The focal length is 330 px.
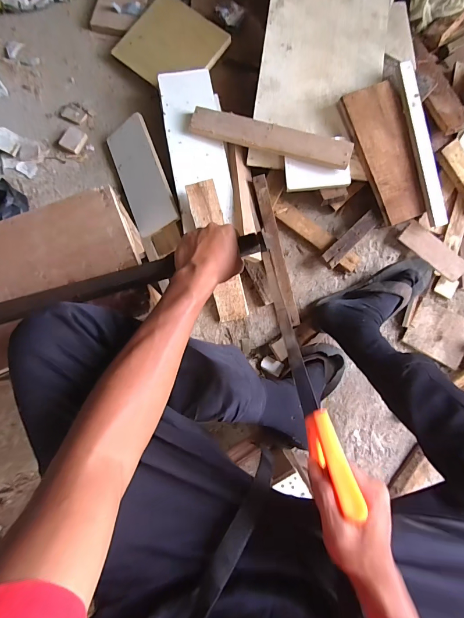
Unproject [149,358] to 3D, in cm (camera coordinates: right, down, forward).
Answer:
(-8.6, 5.1, 34.4)

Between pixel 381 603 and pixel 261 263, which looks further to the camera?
pixel 261 263

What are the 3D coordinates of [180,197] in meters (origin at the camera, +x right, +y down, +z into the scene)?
(-0.110, -0.238, 0.693)

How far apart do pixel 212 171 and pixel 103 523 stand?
645 mm

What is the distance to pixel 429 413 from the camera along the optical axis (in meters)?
0.518

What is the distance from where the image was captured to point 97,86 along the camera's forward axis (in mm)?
777

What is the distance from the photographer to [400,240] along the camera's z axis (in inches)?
28.90

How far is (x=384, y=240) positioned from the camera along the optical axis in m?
0.748

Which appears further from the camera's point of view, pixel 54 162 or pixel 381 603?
pixel 54 162

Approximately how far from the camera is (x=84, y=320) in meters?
0.396

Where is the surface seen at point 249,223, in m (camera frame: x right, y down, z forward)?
(0.036, -0.183, 0.691)

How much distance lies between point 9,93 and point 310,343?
927 mm

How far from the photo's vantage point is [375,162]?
0.679 meters

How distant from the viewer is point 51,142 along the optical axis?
2.461ft

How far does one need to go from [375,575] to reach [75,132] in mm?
936

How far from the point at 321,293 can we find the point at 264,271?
0.462 feet

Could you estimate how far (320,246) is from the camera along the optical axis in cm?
72.0

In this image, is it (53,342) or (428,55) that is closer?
(53,342)

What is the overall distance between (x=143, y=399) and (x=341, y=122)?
2.270 ft

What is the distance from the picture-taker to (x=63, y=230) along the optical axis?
1.658 ft

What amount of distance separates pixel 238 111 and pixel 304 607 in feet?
2.817
